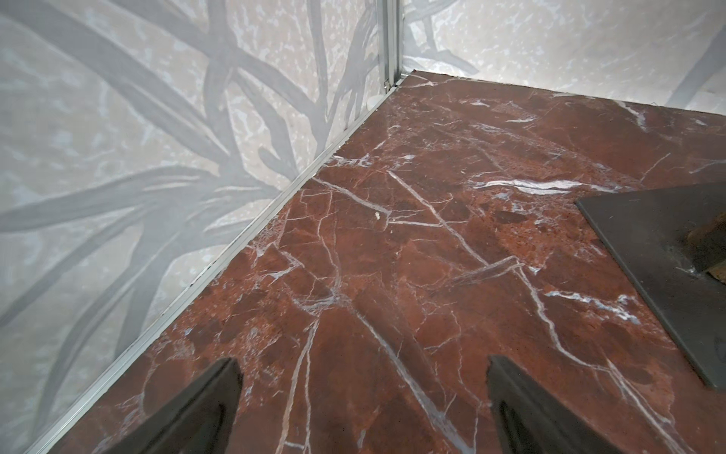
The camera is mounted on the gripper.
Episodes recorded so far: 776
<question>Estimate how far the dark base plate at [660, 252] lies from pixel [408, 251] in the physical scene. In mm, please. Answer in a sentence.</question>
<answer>That's roughly 191 millimetres.</answer>
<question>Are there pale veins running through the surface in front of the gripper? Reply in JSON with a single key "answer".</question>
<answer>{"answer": "yes"}</answer>
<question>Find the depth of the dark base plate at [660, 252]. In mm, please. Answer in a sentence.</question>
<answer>The camera is 195 millimetres from the dark base plate at [660, 252].</answer>
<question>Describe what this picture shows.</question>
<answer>Two dark gripper fingers point at a reddish-brown marble-look surface, with pale grey-patterned panels around it and part of a dark flat plate at the right edge.</answer>
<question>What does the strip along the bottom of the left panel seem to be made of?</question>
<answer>It seems to be made of pale metal, perhaps aluminium.</answer>
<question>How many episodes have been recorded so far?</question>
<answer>776 episodes</answer>
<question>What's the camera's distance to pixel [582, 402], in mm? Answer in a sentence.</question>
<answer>I'd estimate 151 millimetres.</answer>
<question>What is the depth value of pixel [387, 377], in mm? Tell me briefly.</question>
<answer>Around 170 millimetres.</answer>
